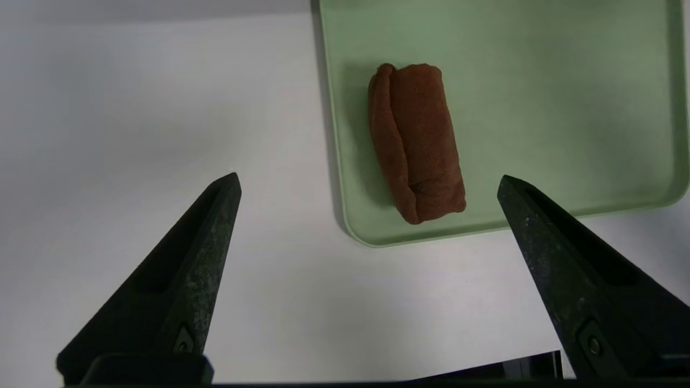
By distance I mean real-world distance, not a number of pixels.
(1) What's the as-the-crow-flies distance from pixel 27,189 to pixel 442,371? Round it.
Solution: about 16 inches
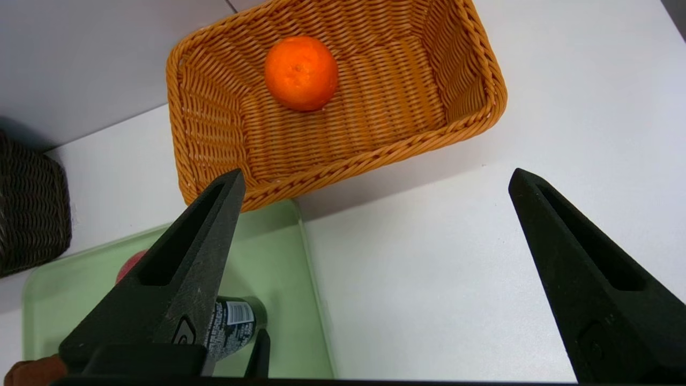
(2) What's the as-the-crow-flies distance from pixel 49,177 to the orange at 302,73? Round it.
Solution: about 15 inches
